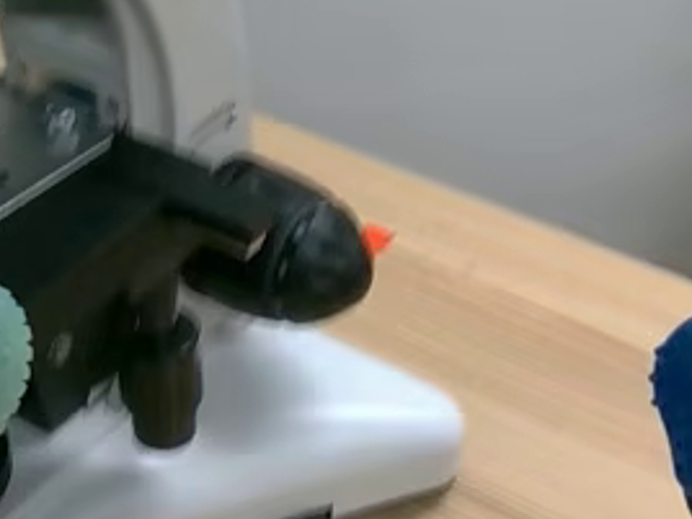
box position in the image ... Box not visible
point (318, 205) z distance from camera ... 35.2 cm
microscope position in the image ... (91, 360)
